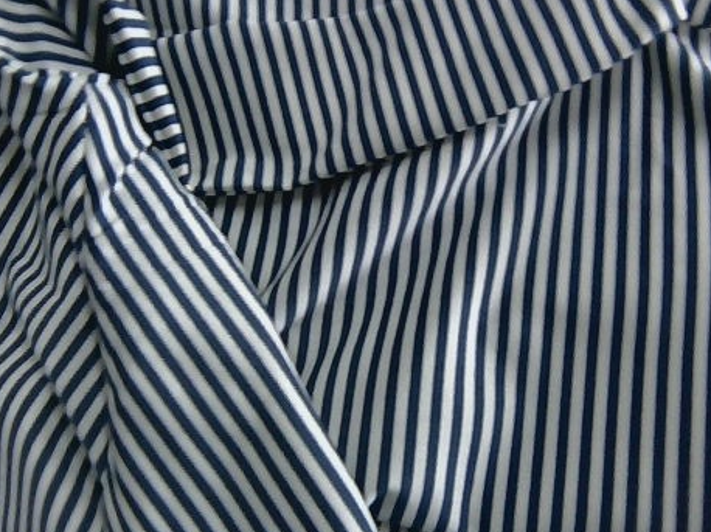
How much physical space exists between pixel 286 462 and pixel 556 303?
9.0cm

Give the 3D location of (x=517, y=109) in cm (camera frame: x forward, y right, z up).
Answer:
(21.6, 4.9, 4.8)

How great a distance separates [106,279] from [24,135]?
5.6 centimetres

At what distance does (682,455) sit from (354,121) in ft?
0.45

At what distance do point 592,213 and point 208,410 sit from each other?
0.13 meters

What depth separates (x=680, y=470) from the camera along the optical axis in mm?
196

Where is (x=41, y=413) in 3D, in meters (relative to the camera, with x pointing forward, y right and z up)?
(0.224, -0.097, -0.045)

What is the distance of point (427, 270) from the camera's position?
0.22 metres

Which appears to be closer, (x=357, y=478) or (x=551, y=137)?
(x=357, y=478)

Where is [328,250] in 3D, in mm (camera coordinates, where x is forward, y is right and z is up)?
(219, -8, 5)

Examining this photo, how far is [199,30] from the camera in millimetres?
238

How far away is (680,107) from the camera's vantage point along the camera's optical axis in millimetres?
217

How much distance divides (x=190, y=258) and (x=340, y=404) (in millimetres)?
62

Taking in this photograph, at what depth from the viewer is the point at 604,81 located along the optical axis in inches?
8.85

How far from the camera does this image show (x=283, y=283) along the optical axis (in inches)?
8.66

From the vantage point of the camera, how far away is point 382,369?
210 millimetres

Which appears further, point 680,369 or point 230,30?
point 230,30

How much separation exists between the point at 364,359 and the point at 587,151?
9.5 centimetres

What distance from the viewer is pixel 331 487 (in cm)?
19.4

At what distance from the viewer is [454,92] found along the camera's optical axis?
21.7cm

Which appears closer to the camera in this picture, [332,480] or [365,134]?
[332,480]
